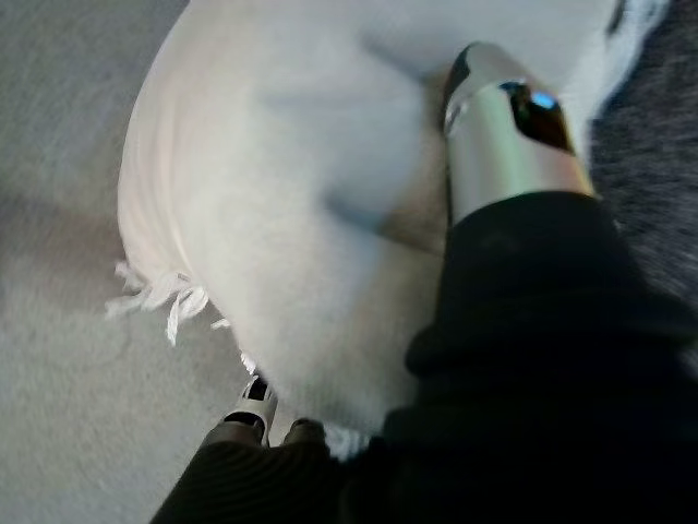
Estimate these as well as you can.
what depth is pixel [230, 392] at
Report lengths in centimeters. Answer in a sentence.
The depth of pixel [230, 392] is 41.2 centimeters.
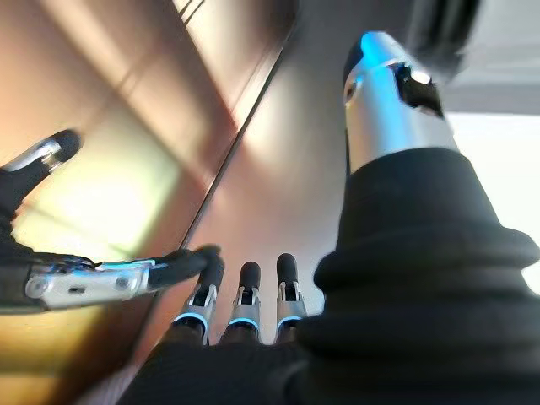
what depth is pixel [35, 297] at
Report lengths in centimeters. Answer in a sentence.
The depth of pixel [35, 297] is 11.9 centimeters.
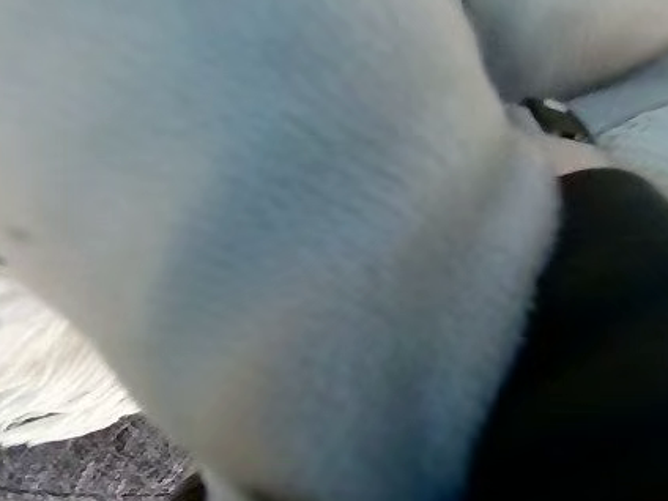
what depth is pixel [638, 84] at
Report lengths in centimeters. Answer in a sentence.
The depth of pixel [638, 84] is 7.5 centimeters.
